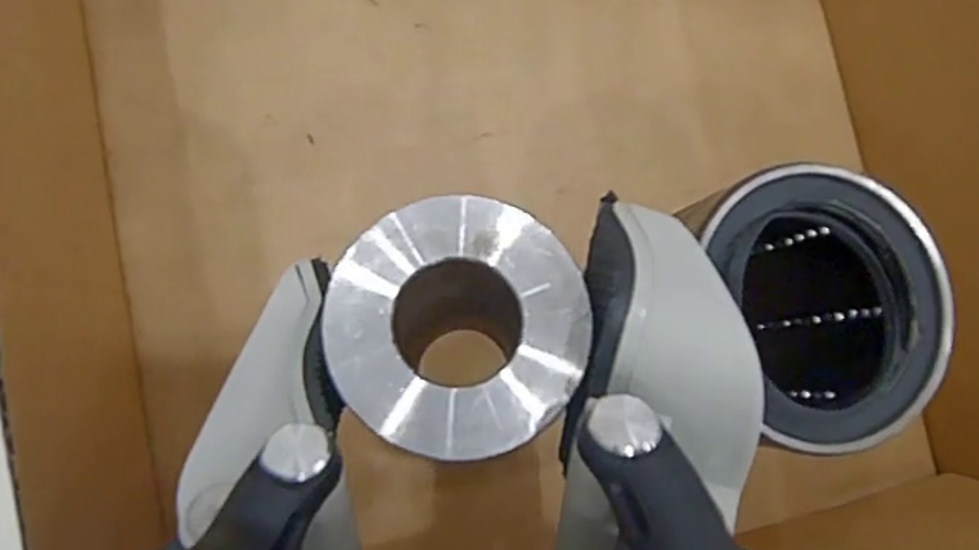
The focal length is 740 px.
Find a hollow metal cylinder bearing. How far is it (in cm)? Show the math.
Position in the image: (460, 262)
Opposite edges: (322, 328), (590, 328)
Apparent size = 590 - 322 = 268 px
Real size ~ 3.9 cm
Depth = focal length * real size / apparent size = 740 * 3.9 / 268 = 10.8 cm
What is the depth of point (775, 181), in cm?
13.1
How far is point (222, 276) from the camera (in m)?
0.18
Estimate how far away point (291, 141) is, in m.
0.19
